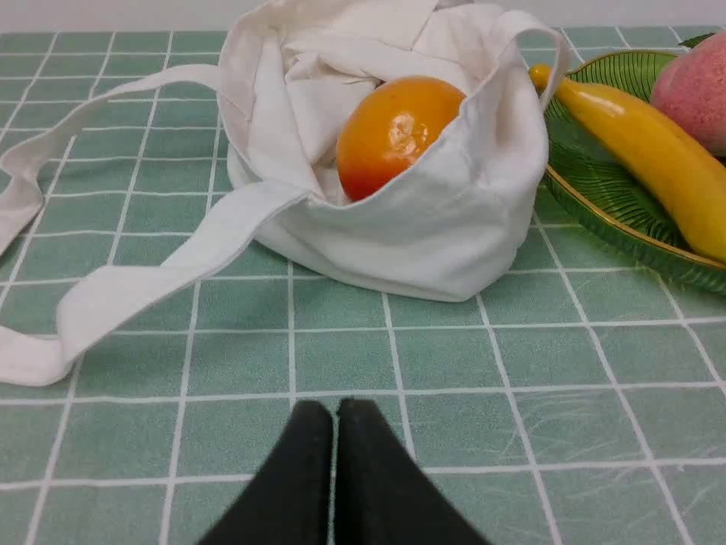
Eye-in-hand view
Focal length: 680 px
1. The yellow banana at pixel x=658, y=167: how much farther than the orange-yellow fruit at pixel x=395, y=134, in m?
0.051 m
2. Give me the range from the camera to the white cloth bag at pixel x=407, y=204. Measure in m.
0.280 m
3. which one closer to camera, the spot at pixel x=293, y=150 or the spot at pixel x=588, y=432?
the spot at pixel x=588, y=432
